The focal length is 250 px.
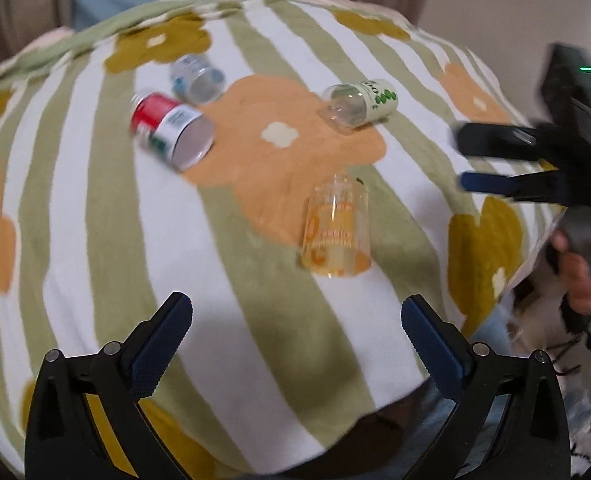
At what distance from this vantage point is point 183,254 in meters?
0.200

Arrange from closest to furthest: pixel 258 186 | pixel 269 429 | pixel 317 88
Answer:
pixel 269 429 → pixel 258 186 → pixel 317 88

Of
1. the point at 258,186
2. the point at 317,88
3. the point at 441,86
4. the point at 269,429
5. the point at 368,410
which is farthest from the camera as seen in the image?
the point at 441,86

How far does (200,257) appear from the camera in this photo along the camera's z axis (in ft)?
0.664

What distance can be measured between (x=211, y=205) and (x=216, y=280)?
7.3cm

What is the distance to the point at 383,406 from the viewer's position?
189mm

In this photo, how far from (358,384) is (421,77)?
21.89 inches

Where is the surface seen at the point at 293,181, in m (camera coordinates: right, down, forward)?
(-0.002, -0.060, 0.257)

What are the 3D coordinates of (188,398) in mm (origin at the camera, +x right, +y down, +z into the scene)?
(-81, 121, 152)

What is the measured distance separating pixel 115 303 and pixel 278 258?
0.487ft

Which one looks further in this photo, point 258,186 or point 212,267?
point 258,186

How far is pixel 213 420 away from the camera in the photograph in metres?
0.149

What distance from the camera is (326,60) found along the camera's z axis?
37.3 cm

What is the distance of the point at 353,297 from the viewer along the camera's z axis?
0.717 ft

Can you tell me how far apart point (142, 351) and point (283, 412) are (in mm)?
146

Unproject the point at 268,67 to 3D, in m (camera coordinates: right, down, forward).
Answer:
(-0.045, -0.280, 0.343)

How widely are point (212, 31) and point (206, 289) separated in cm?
50.5

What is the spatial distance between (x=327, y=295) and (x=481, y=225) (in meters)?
0.244

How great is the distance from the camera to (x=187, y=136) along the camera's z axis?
219 mm

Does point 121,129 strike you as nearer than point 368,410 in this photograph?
No

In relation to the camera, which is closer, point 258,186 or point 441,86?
point 258,186

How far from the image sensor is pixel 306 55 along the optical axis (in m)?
0.370

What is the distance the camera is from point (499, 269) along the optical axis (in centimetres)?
26.7
